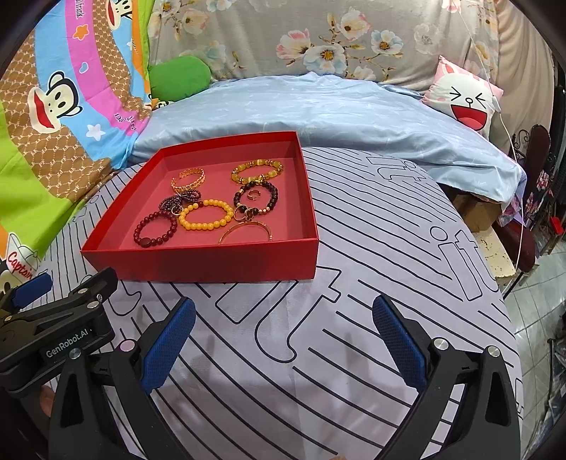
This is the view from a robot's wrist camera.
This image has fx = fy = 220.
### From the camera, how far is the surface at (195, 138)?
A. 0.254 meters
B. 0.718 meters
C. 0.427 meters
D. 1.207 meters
C.

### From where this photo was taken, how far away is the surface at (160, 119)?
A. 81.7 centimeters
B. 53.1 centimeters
B.

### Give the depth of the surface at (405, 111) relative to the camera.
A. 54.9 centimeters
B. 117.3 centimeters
A.

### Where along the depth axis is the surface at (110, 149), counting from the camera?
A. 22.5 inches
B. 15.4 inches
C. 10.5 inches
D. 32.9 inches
B.

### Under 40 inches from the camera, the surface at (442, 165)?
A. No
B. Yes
B.

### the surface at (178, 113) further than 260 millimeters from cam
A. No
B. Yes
B.

